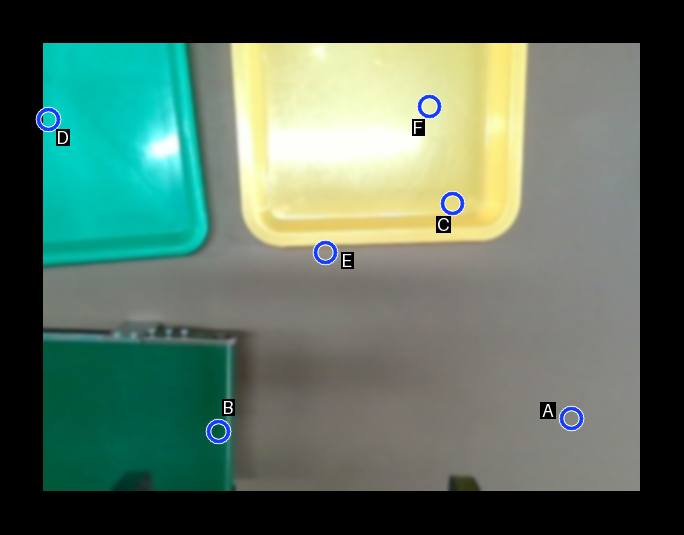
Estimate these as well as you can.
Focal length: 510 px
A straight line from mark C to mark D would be 39.5 cm long.
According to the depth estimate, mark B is 46.3 cm from the camera.
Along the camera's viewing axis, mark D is 48.0 cm out.
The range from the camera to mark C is 51.0 cm.
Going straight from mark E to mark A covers 33.1 cm.
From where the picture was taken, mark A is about 54.9 cm away.
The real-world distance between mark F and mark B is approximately 37.0 cm.
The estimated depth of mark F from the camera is 49.7 cm.
